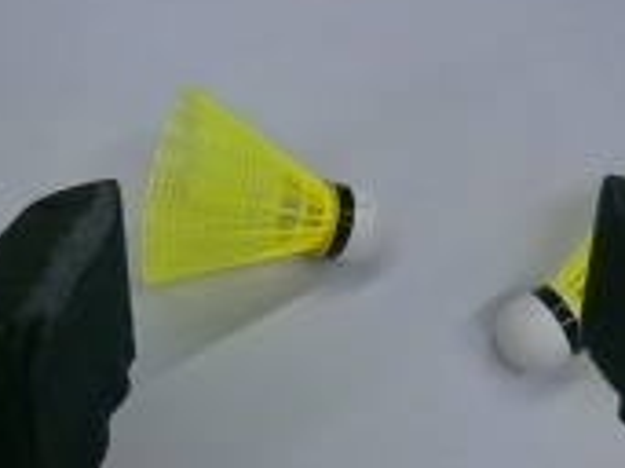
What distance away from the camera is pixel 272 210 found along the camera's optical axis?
25.1 centimetres

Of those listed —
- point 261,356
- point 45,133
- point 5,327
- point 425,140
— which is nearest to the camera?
point 5,327

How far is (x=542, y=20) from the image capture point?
359mm

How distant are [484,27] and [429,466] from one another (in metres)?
0.193

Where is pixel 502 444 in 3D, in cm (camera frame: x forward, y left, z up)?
(26.7, -6.4, -7.1)

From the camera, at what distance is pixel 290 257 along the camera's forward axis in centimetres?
28.4

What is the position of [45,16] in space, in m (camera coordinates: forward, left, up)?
(0.313, 0.104, 0.085)

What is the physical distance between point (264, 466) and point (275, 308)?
5.4cm

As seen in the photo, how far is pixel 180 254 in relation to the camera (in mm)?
241

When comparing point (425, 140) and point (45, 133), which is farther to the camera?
point (425, 140)

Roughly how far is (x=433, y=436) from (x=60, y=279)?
202mm

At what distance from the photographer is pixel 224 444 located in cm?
25.1

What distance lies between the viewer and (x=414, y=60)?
13.20 inches

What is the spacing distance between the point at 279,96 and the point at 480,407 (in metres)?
0.141

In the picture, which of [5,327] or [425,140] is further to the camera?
[425,140]

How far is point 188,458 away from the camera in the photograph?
0.247 meters

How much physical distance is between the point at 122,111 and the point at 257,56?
0.196 ft

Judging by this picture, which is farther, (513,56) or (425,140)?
(513,56)

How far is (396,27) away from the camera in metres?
0.342

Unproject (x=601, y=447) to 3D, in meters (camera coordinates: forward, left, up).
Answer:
(0.272, -0.100, -0.074)

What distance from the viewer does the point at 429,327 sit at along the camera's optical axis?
28.1cm

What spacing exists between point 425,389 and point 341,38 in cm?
15.1

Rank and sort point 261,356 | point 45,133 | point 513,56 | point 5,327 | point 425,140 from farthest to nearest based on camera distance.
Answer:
point 513,56 → point 425,140 → point 45,133 → point 261,356 → point 5,327
